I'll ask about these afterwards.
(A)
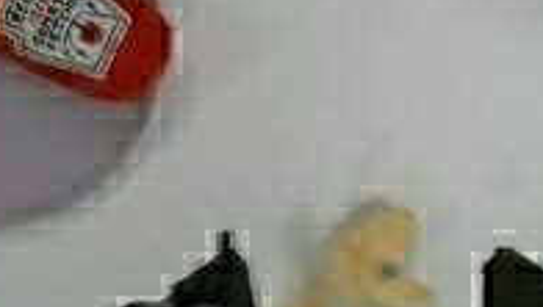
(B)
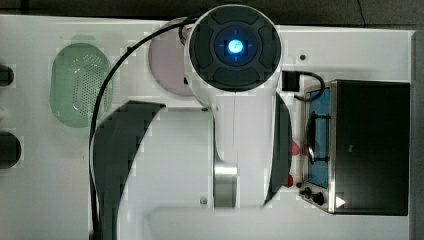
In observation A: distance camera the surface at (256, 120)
57.2 cm
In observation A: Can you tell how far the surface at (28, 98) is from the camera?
56.2 cm
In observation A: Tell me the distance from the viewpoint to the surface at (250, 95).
57.2 cm
